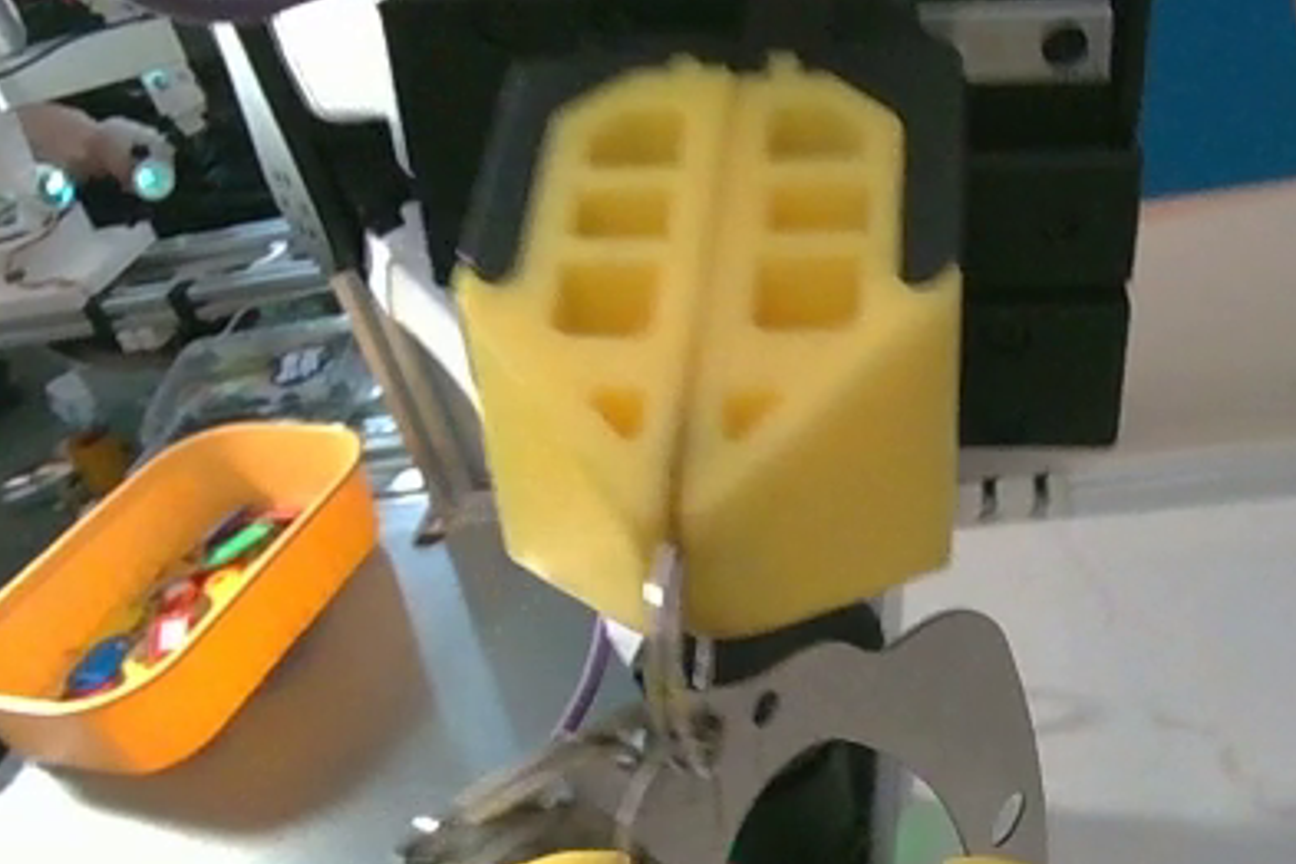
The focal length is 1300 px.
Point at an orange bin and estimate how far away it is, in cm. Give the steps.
Position in the image: (8, 657)
Edges: (16, 746), (355, 438)
Size in the image = √((355 - 16)² + (746 - 438)²) = 458 px
Physical size ≈ 24.6 cm
Depth = focal length × physical size / size in the image = 1300 × 24.6 / 458 = 69.8 cm
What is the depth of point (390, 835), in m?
0.611
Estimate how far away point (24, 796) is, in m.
0.690
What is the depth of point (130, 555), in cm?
79.4
